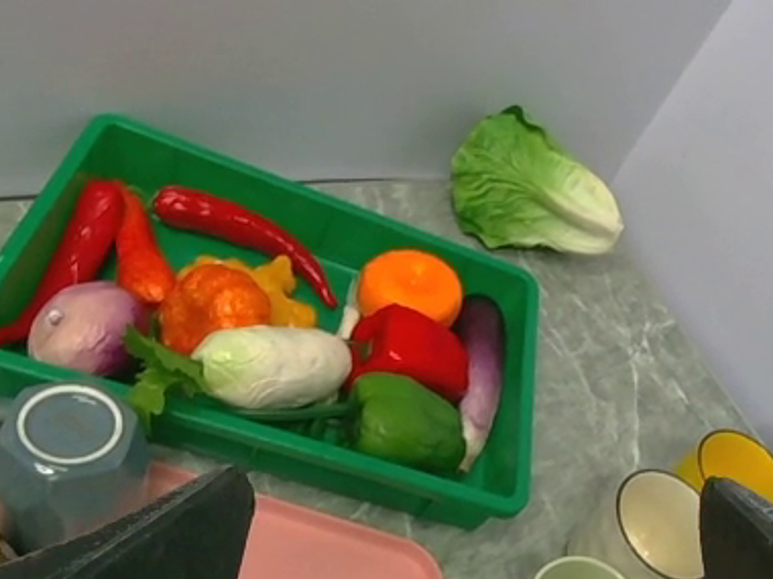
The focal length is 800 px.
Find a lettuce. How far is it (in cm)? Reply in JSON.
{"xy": [521, 194], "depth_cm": 76.2}
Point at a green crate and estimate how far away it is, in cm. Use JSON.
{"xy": [346, 234], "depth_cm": 66.5}
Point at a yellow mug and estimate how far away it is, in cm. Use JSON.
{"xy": [731, 454], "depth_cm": 64.0}
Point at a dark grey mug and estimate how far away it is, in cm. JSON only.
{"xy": [66, 447], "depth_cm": 38.8}
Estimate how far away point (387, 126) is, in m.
0.73
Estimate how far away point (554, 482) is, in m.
0.66
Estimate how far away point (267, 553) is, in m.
0.52
